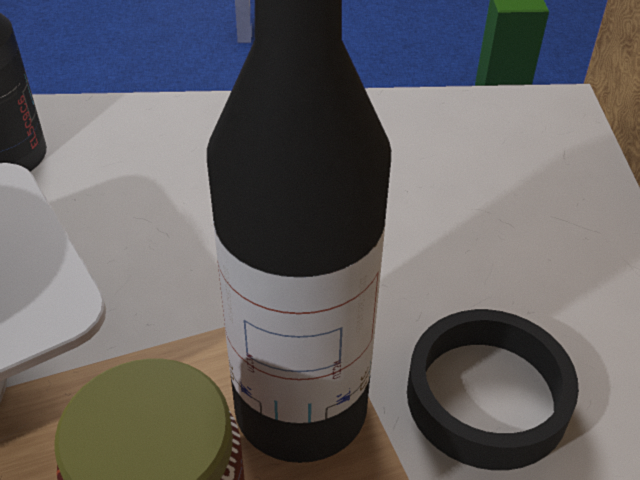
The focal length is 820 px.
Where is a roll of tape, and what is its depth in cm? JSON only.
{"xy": [513, 341], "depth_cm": 49.2}
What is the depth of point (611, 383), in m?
0.48
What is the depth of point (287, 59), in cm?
28.9
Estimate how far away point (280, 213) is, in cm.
31.2
